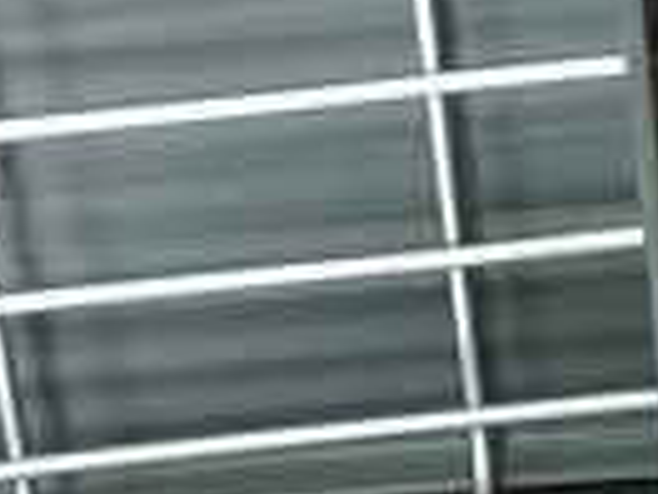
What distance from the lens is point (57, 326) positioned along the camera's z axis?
0.978ft

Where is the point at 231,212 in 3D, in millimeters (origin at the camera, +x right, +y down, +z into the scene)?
(-18, -6, 287)

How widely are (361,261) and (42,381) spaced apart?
0.237ft

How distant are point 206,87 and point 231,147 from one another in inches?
0.46

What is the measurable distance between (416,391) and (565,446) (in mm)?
30

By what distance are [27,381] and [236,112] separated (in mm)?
74

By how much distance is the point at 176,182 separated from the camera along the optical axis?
0.29 meters

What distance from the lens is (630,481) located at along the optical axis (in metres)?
0.28

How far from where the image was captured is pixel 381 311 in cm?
28.6

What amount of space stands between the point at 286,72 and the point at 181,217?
0.03m

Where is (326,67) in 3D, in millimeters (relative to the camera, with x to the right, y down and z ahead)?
(0, -32, 277)

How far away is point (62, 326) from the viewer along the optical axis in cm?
29.8

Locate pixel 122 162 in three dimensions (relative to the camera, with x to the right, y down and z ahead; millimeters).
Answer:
(-38, -16, 288)

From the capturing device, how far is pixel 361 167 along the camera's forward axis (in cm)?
28.1

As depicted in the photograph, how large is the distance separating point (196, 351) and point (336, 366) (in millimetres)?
27

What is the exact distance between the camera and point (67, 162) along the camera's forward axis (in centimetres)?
29.0

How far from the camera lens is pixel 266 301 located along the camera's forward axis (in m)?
0.29

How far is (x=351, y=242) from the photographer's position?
28.4 centimetres
